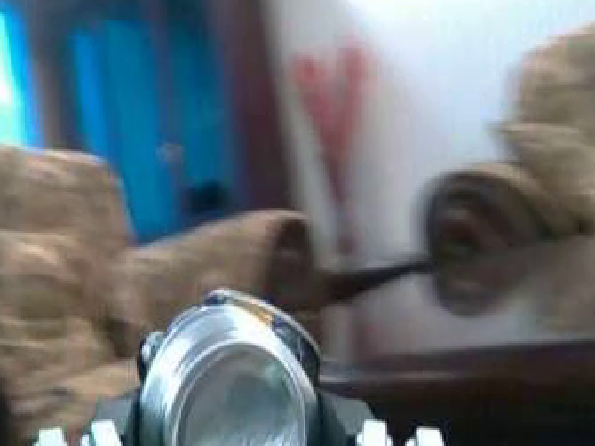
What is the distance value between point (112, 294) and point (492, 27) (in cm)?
172.7

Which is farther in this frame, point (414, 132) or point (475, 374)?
point (414, 132)

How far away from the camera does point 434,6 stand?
2.59 meters

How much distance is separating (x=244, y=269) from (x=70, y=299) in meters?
0.54

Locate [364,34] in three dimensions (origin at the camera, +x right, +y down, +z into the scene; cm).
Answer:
(29.9, -65.8, 277.2)

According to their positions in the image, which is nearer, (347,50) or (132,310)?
(132,310)

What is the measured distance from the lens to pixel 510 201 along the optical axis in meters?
1.60

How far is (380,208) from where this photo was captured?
2.75m

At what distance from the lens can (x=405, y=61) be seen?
2.67 metres

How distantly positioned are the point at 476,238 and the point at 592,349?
4.004 feet

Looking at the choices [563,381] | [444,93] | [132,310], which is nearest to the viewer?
[563,381]

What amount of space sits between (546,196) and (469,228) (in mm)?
192

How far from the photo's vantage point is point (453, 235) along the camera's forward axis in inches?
64.81

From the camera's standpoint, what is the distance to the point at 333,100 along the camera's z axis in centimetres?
284.2

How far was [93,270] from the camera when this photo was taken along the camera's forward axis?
1679 mm

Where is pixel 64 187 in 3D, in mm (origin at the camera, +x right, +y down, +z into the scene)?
(-738, -85, 1730)

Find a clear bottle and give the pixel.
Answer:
[226, 406]

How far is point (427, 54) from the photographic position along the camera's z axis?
2.62 m
